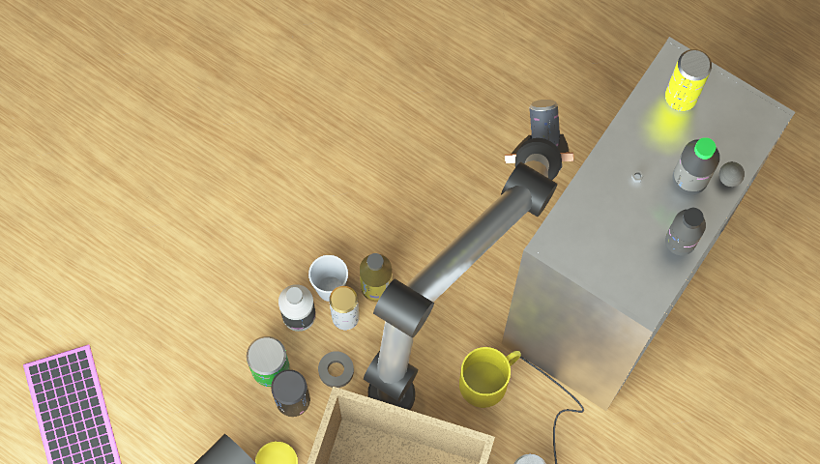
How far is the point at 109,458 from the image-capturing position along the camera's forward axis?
3073 millimetres

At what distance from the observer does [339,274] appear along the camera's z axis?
3.163 metres

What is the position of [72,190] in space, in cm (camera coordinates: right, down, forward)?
(-67.0, -8.1, 325.2)

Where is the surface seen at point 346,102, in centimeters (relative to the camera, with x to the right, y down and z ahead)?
(-12.8, -26.1, 331.1)

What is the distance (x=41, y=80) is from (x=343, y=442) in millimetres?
966

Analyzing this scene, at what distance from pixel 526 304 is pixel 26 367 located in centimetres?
98.8

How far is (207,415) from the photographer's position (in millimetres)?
3116

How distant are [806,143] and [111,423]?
1476 mm

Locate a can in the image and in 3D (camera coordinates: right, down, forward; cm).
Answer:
(688,79), at (42.8, -23.5, 252.8)

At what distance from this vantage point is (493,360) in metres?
3.112

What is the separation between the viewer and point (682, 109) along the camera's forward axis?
2638 mm

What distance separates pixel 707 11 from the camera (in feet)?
11.075

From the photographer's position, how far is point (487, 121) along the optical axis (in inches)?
129.92

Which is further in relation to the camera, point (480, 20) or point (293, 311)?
point (480, 20)

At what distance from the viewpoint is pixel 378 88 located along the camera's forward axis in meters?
3.321

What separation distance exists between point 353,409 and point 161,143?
0.705 m

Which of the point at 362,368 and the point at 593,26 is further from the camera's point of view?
the point at 593,26
